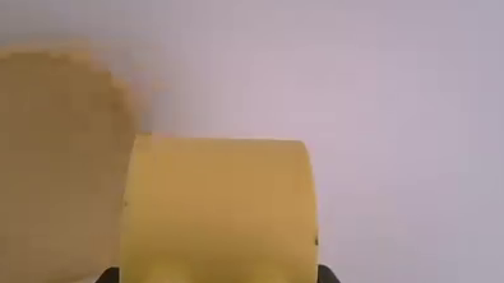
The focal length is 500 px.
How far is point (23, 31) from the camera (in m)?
0.160
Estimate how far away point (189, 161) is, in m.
0.097
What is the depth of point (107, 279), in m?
0.085
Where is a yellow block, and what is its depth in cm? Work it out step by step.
Location: (220, 221)
Endpoints: (121, 277), (315, 279)
Span in pixels = √((315 − 121)² + (279 − 277)²) = 194 px
Real span ≈ 3.3 cm
Distance = focal length × real span ÷ span in pixels = 500 × 3.3 ÷ 194 = 8.5 cm
